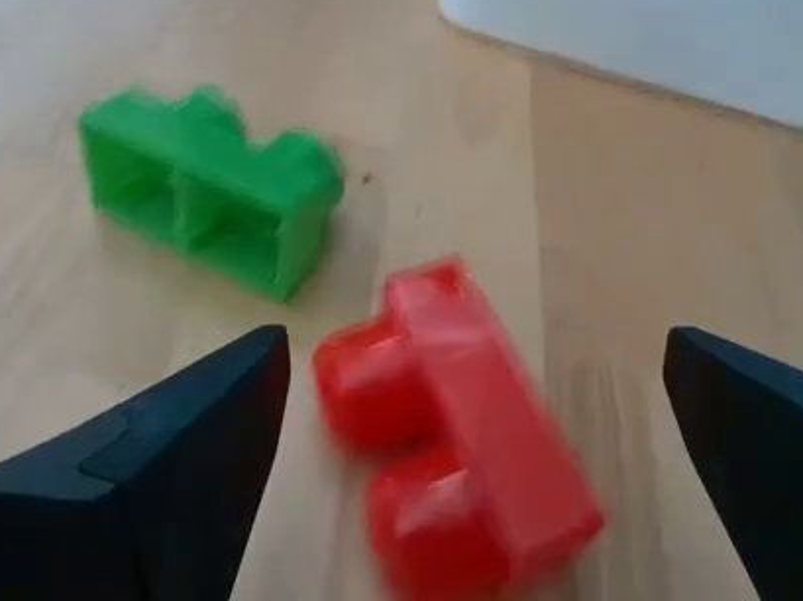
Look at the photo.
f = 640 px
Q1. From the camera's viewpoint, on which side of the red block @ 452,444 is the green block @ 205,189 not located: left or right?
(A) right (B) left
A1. A

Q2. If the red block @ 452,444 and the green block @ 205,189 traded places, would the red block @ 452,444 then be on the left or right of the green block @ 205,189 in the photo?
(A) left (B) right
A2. A

